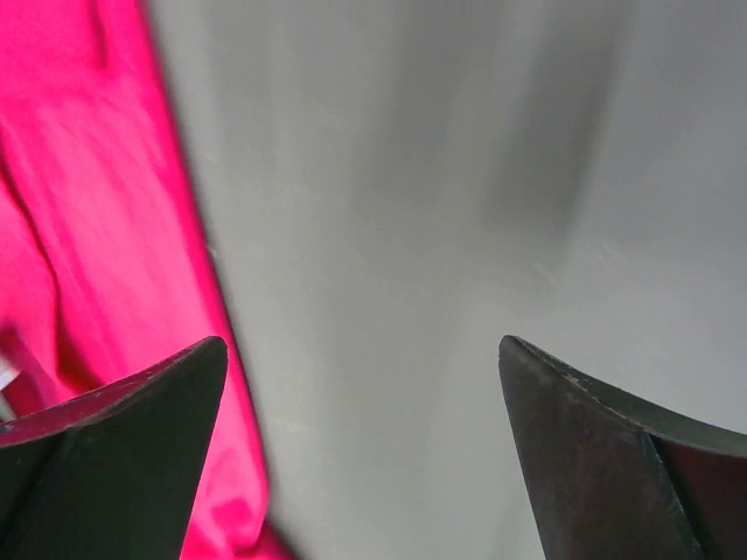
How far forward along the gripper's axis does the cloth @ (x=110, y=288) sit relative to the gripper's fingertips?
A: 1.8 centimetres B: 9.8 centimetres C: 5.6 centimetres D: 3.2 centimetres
B: 9.8 centimetres

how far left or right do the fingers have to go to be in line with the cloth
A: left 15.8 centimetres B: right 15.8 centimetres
A: left 15.8 centimetres

